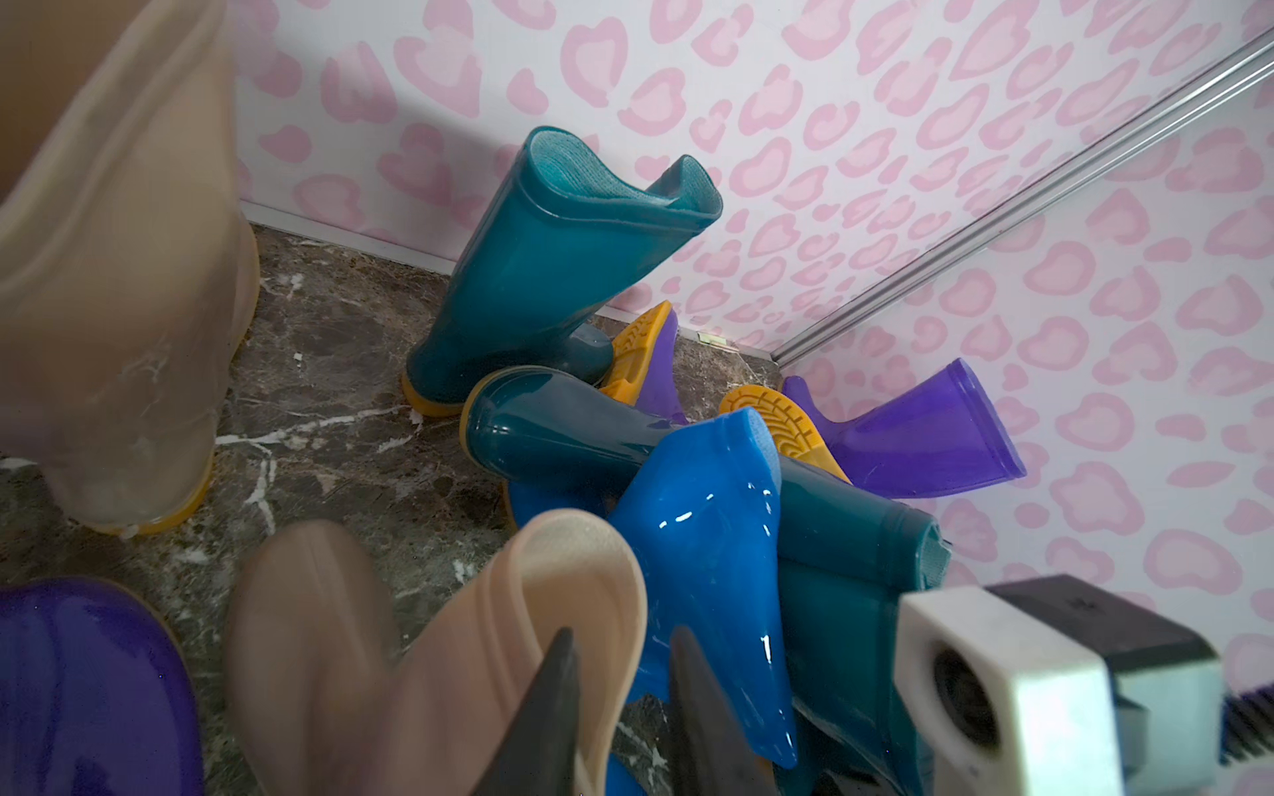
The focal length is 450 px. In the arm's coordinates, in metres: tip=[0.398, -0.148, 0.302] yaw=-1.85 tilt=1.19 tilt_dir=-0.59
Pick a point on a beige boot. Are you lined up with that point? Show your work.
Beige boot: pixel (126, 236)
Where the gripper would land if it went straight down: (342, 706)
Offset right in the picture ≈ -0.125 m
Offset up in the picture ≈ 0.086 m
Picture right, in the arm's axes = (cos(yaw), sin(yaw)) = (cos(-1.85), sin(-1.85)) = (-0.276, -0.961)
Picture up, in the arm's axes = (-sin(yaw), cos(yaw)) = (0.961, -0.276)
Move = offset right × picture right + offset up × picture up = -0.125 × (-0.276, -0.961) + 0.086 × (0.961, -0.276) = (0.117, 0.096) m
New position = tip + move = (0.398, -0.148) + (0.117, 0.096) = (0.515, -0.052) m
Distance to move = √(0.117² + 0.096²) = 0.151 m
Lined up (within 0.02 m)? 0.151 ≥ 0.02, so no
